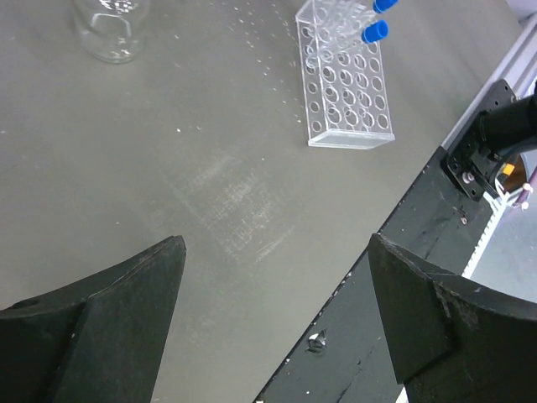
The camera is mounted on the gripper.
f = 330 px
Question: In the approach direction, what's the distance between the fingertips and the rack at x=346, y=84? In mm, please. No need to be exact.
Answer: Looks like 189mm.

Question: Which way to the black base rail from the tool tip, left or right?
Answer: Right, judging by the image.

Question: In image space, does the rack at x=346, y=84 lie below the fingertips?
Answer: No.

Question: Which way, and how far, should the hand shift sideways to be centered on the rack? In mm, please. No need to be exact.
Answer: Close to 63mm to the right.

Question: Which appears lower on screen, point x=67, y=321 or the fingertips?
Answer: In the photo, point x=67, y=321 appears lower than the fingertips.

